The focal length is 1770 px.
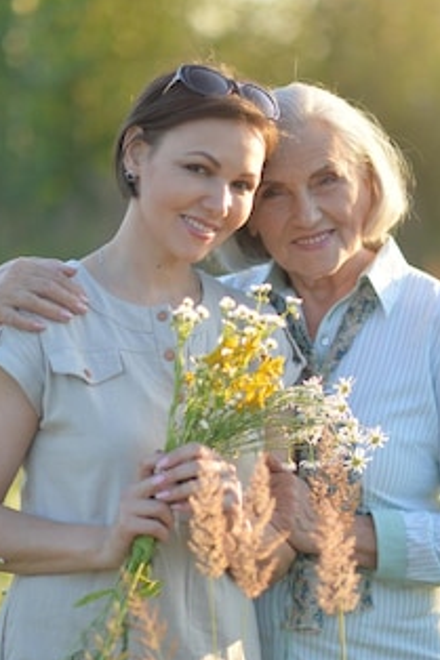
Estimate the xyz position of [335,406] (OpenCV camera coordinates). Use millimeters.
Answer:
(204, 136, 3125)

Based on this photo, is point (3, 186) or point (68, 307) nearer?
point (68, 307)

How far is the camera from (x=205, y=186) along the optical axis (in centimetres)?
331

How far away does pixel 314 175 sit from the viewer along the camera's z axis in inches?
143

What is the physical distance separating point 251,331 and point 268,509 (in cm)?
34

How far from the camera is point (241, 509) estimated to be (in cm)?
283

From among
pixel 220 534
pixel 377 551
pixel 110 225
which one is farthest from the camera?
pixel 110 225

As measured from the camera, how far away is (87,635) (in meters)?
3.18

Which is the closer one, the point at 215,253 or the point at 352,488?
the point at 352,488

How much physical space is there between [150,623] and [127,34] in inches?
539

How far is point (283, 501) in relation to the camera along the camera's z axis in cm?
341

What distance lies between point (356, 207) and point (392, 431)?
485 millimetres

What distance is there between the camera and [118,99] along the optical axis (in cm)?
1622

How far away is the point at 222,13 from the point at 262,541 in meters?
13.3

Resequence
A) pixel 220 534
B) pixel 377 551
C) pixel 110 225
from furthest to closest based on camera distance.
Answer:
pixel 110 225
pixel 377 551
pixel 220 534

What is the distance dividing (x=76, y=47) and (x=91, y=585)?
12.4m

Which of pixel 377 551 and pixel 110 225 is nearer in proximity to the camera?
pixel 377 551

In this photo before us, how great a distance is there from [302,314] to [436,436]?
0.40 m

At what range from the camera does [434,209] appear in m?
13.4

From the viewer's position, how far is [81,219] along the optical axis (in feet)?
50.6

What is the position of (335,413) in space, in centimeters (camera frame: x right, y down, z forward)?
(20, 15, 311)

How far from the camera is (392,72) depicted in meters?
14.5

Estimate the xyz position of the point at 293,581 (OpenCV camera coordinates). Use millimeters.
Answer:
(148, 505, 3539)
